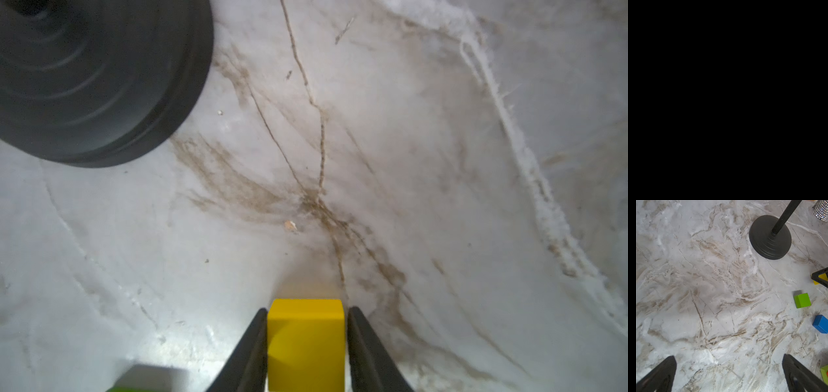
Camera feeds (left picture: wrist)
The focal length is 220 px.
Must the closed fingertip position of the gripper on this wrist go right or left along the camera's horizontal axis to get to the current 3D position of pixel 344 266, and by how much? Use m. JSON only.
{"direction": "right", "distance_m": 0.017}

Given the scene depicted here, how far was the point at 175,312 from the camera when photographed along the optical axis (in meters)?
0.103

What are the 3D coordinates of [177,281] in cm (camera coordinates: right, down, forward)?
(-6.2, 3.9, 10.3)

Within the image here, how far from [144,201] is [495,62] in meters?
0.170

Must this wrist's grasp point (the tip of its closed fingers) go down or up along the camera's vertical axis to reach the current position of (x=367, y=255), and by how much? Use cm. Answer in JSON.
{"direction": "up", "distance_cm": 2.5}

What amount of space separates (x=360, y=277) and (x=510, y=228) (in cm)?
6.8

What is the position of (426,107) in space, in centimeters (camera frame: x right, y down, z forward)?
(5.2, -3.6, 9.8)

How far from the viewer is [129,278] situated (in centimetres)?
10.4

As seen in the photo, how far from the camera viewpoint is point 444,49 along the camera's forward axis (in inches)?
3.86

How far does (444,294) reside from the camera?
97 millimetres

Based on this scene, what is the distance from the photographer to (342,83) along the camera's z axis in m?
0.100

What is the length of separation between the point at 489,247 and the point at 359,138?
0.072m

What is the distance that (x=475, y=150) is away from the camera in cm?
9.7

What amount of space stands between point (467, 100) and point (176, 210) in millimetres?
140

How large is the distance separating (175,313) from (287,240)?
6.2cm

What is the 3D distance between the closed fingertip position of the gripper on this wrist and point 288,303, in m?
0.010

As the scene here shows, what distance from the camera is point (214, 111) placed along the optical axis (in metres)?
0.103

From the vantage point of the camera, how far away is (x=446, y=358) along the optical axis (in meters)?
0.096

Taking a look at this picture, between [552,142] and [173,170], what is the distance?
170 mm

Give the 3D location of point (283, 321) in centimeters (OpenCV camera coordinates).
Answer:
(-1.0, 4.6, 8.5)

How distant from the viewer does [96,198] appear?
0.105 m

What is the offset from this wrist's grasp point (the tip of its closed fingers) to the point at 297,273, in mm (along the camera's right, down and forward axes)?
(-4, -17, 6)
